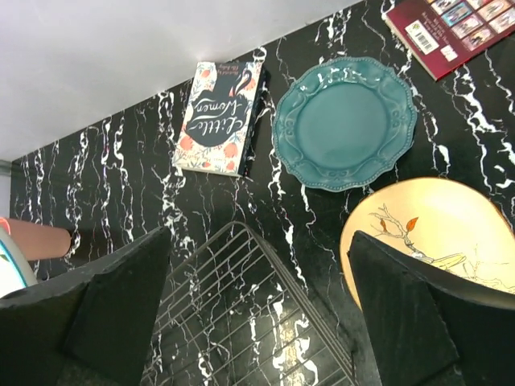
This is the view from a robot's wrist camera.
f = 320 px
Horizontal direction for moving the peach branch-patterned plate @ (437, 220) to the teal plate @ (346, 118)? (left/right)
left
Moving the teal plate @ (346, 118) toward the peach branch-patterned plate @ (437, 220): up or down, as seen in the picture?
down
